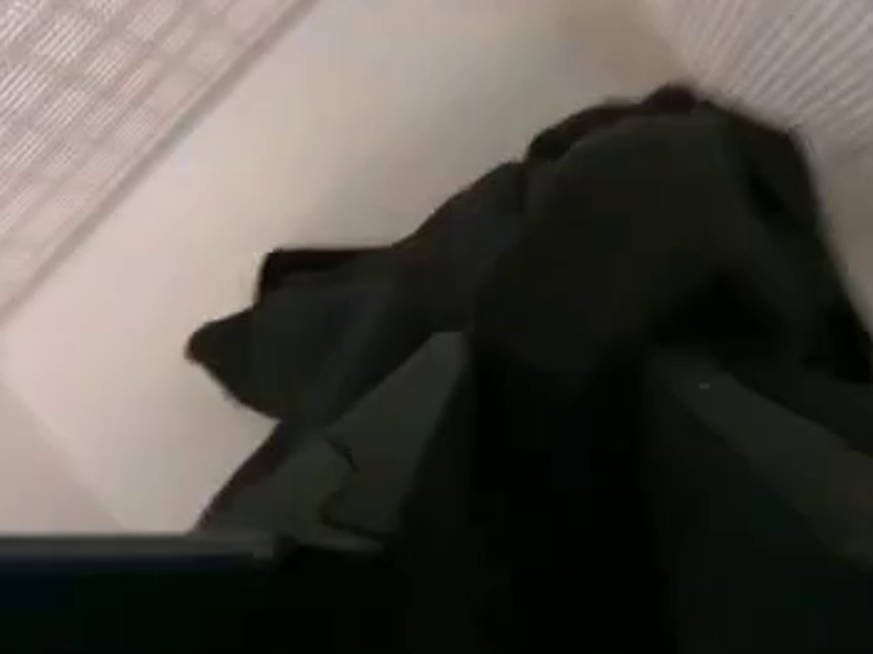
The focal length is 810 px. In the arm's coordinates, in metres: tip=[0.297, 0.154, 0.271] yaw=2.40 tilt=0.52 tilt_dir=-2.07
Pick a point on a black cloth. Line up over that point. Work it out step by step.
Black cloth: at (576, 353)
Going straight down, the gripper lands at: (552, 371)
Error right in the picture ≈ 0.003 m
Error up in the picture ≈ 0.003 m
Picture right, in the arm's axes = (cos(yaw), sin(yaw)) = (cos(2.40), sin(2.40)) = (-0.737, 0.675)
Picture up, in the arm's axes = (-sin(yaw), cos(yaw)) = (-0.675, -0.737)
Move = error right × picture right + error up × picture up = 0.003 × (-0.737, 0.675) + 0.003 × (-0.675, -0.737) = (-0.004, 0.000) m
Target = tip + move = (0.297, 0.154) + (-0.004, 0.000) = (0.293, 0.154) m
Length of the move = √((-0.004)² + 0.000²) = 0.004 m
Lined up before the move (within 0.02 m)? 0.004 < 0.02, so yes
